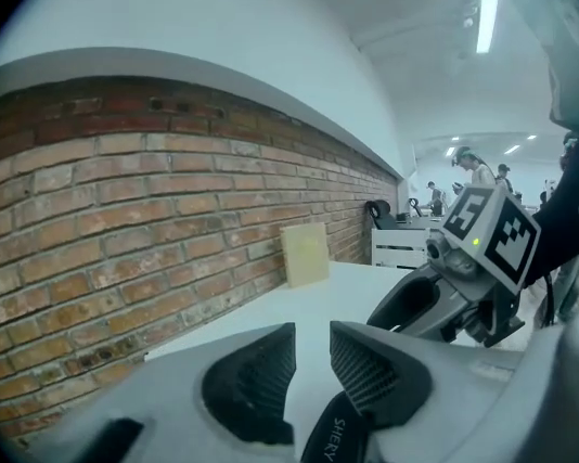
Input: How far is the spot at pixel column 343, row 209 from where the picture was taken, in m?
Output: 1.00 metres.
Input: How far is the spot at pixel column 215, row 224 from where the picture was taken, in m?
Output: 0.46 metres.
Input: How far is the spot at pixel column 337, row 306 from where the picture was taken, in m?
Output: 0.42 metres.
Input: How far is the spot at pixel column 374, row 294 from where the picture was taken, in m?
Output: 0.44 metres.
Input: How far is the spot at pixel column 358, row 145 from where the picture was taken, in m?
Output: 0.99 metres.
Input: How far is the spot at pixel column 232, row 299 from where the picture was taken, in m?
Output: 0.48 metres.
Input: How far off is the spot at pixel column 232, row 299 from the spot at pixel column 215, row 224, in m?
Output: 0.24 metres.
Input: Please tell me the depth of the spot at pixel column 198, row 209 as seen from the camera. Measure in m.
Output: 0.43 metres.
